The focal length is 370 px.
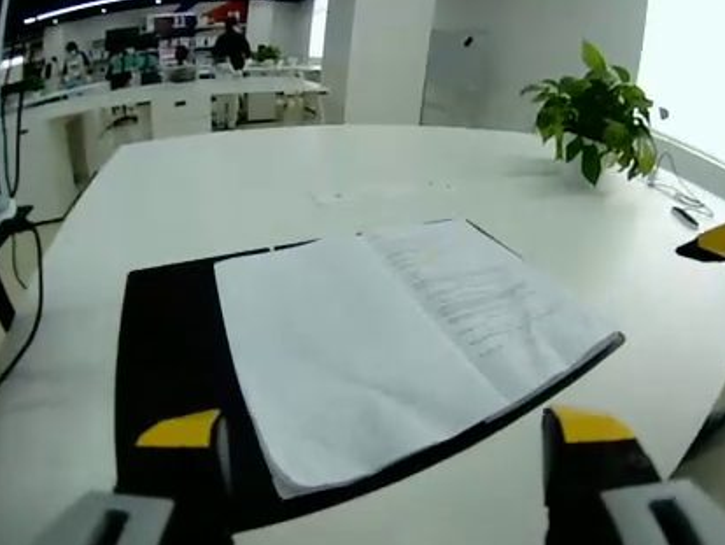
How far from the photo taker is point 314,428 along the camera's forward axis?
247 mm

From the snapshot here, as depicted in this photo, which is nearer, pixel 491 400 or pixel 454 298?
pixel 491 400

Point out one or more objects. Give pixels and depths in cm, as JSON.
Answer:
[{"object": "potted plant", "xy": [599, 116], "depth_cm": 71.9}]

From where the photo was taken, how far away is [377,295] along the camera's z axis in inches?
14.92

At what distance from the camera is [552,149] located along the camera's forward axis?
1.206 m

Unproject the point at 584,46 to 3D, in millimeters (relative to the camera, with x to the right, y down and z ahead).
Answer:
(615, -626, 748)

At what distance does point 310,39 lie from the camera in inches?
231.43

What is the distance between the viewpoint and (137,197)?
0.567 meters

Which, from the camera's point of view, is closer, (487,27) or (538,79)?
(538,79)

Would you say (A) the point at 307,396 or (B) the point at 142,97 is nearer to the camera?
(A) the point at 307,396

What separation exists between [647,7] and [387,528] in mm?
2975

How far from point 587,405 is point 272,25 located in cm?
807.1

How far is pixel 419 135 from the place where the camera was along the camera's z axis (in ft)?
3.572

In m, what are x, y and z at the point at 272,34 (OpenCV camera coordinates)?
(-1.927, -4.787, 6.208)

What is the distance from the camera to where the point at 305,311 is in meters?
0.356

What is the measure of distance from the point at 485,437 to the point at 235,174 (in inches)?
25.06

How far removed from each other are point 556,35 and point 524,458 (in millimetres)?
3144

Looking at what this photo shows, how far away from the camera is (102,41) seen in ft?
11.928
